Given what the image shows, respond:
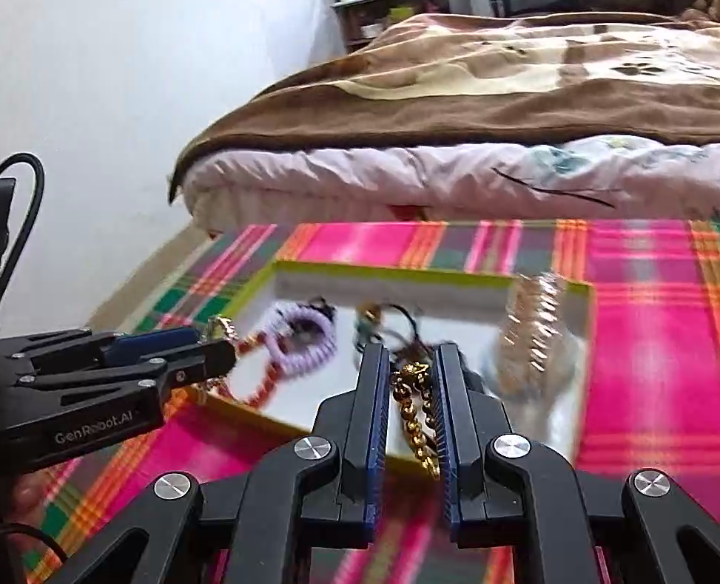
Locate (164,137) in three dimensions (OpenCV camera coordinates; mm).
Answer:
(-755, -564, 1546)

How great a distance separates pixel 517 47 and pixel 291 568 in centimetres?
134.8

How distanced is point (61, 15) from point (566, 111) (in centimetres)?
151.0

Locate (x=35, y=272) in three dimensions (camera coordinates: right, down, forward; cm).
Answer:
(-102.1, -3.0, 116.0)

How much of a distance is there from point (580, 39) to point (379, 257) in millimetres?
1277

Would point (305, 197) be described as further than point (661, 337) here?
Yes

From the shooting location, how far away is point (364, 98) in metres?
0.96

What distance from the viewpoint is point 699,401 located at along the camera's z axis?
221 millimetres

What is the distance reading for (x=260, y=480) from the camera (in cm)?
7.4

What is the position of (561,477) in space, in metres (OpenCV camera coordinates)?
(0.033, 0.033, 0.068)

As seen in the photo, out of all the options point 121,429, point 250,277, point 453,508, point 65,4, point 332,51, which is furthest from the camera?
point 332,51

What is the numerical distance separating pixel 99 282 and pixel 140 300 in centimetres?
18.8

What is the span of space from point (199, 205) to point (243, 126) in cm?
19.6

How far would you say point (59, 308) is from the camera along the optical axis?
49.15 inches

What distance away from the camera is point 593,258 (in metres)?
0.35

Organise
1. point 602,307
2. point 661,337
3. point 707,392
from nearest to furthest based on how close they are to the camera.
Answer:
point 707,392, point 661,337, point 602,307

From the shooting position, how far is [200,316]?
17.18 inches

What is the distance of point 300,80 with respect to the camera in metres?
1.09

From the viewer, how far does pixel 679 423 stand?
0.714ft

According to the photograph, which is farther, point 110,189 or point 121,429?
point 110,189

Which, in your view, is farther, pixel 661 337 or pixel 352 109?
pixel 352 109

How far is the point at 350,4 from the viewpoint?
2.30 metres

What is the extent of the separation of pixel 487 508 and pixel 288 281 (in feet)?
1.20
